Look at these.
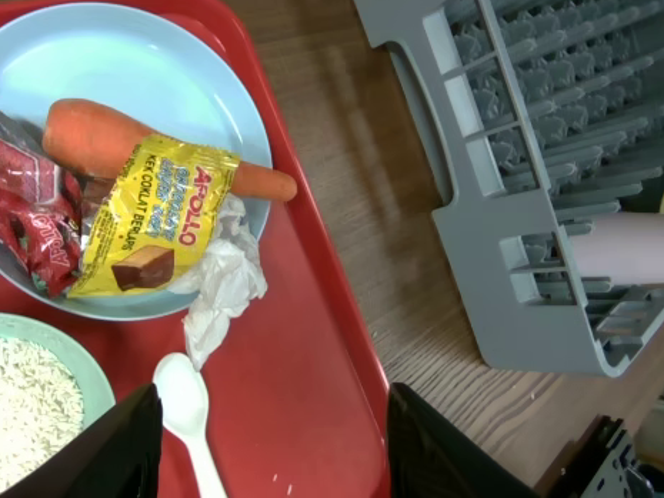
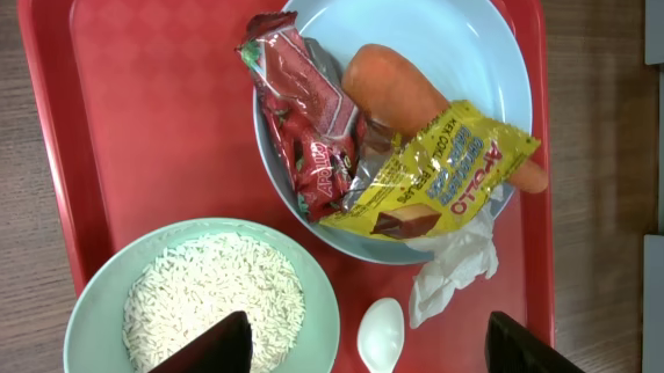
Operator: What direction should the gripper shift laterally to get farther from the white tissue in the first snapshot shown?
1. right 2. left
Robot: 1. right
